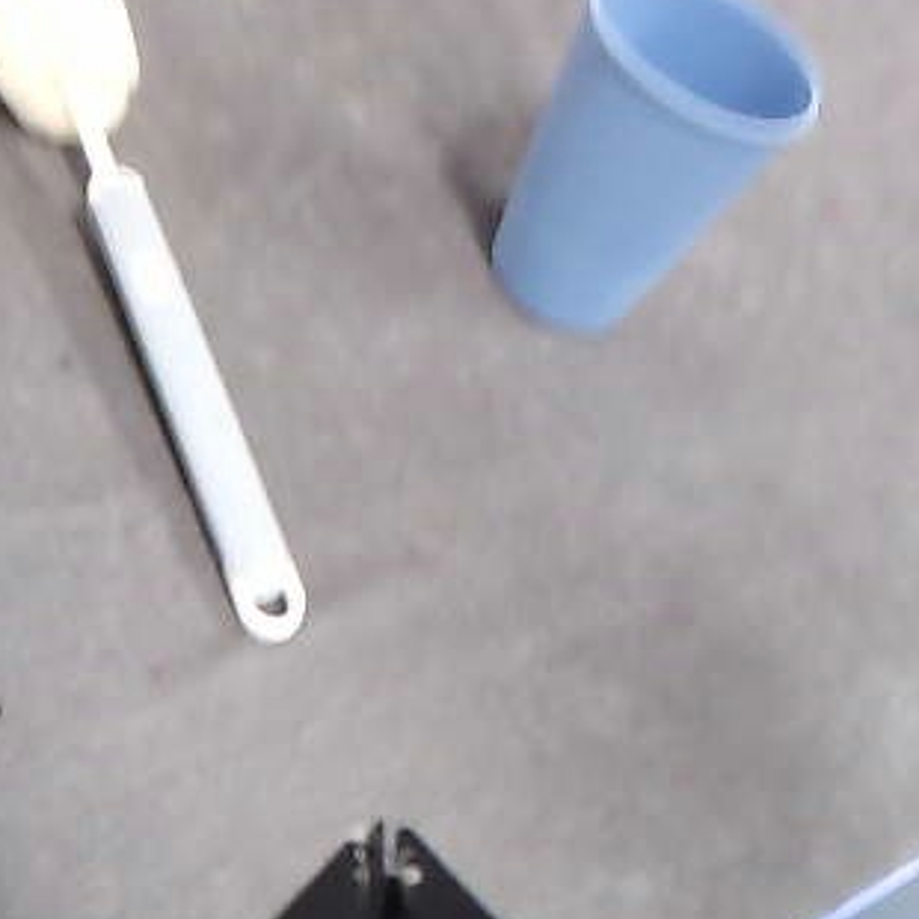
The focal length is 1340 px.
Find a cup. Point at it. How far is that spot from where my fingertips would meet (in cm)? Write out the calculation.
Where the fingertips would meet: at (383, 875), depth ≈ 13.3 cm
Cup: at (621, 120), depth ≈ 42.6 cm
Forward = object depth − fingertip depth = 42.6 − 13.3 = 29.3 cm
Right of the fingertips ≈ 7.5 cm
Down from the fingertips ≈ -18.0 cm
Total distance = √(forward² + right² + down²) = √(29.3² + 7.5² + (-18.0)²) = 35.2 cm
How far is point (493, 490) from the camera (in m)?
0.446
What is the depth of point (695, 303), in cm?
54.1
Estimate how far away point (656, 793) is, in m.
0.404
